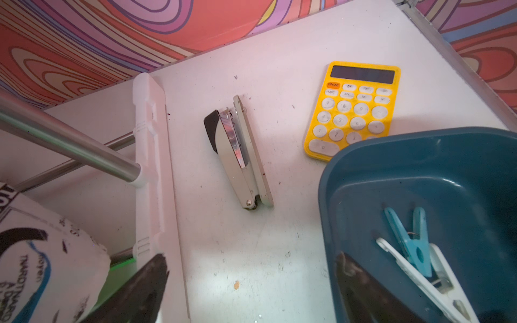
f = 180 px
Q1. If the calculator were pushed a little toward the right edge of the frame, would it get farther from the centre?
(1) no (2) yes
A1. 2

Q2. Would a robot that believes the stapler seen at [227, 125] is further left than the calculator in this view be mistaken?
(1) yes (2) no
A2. 2

